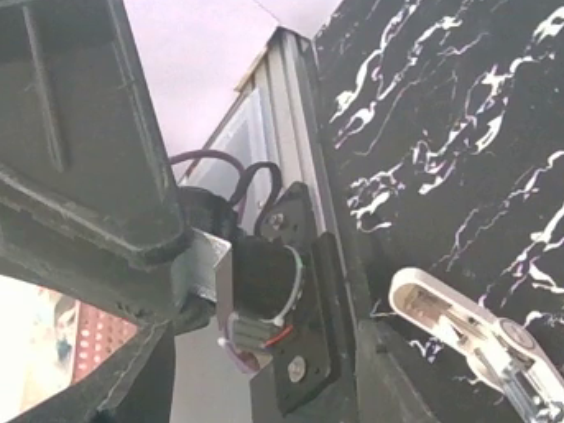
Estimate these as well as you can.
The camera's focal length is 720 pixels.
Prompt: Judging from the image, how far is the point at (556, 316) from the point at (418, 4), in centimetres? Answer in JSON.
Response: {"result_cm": 30.0}

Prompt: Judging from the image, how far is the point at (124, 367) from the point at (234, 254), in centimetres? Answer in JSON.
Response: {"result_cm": 43.6}

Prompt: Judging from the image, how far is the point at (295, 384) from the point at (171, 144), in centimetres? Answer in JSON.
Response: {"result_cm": 42.0}

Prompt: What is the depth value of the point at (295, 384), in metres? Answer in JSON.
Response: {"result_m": 0.543}

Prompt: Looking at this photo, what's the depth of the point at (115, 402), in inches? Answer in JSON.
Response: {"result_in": 3.8}

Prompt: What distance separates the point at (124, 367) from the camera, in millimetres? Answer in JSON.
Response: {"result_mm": 109}

